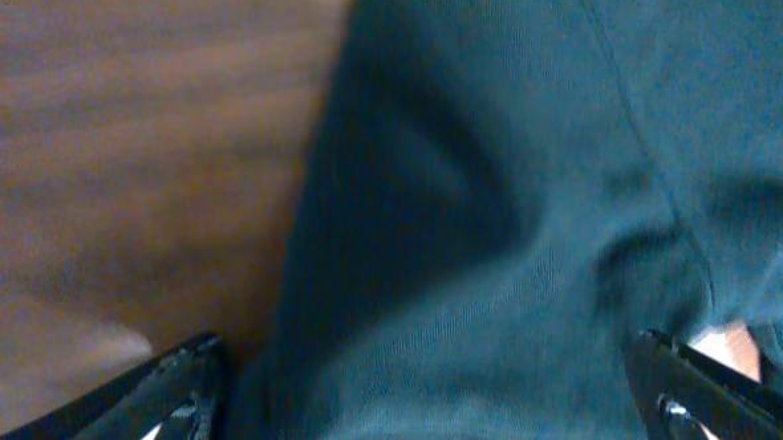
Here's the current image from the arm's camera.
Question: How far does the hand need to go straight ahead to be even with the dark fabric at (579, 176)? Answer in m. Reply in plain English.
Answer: About 0.059m along the axis.

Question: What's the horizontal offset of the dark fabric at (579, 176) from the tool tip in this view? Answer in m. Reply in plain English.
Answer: Estimate: 0.050m right.

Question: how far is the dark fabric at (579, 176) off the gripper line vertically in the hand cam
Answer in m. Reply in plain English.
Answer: Offset is 0.018m up.

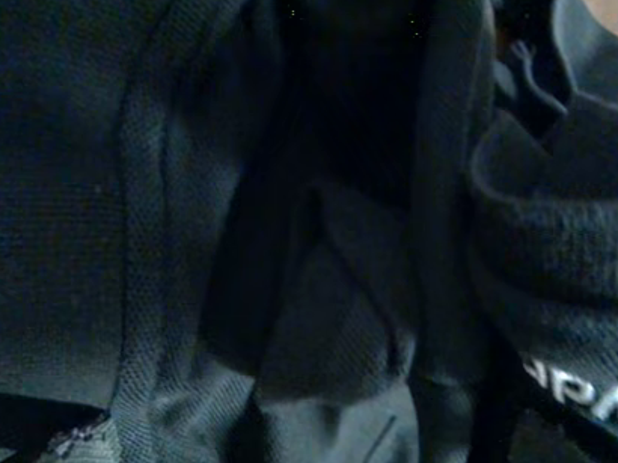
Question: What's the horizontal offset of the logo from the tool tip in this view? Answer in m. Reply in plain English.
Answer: Estimate: 0.045m right.

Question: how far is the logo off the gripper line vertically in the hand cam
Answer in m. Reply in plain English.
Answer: Offset is 0.023m up.

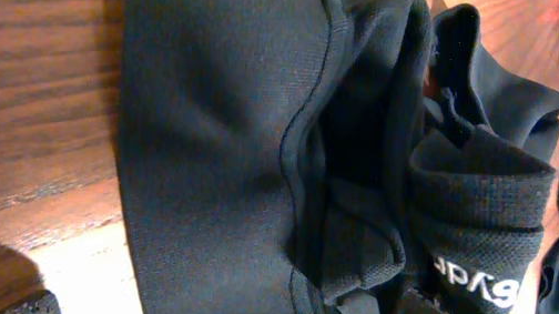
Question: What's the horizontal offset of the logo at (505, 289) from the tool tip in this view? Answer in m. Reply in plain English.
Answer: Estimate: 0.073m right.

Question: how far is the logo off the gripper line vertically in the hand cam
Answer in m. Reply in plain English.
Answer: Offset is 0.006m up.

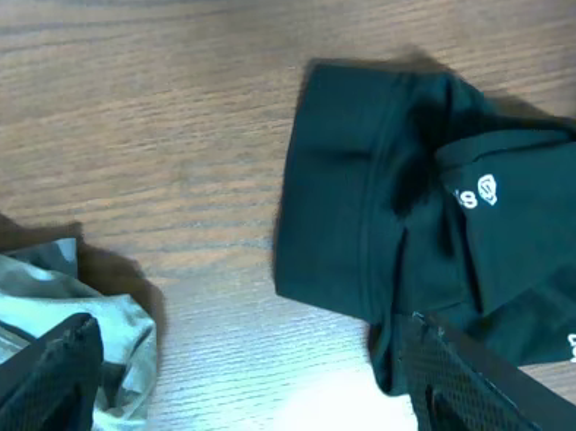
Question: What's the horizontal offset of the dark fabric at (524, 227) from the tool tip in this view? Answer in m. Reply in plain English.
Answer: Estimate: 0.162m right.

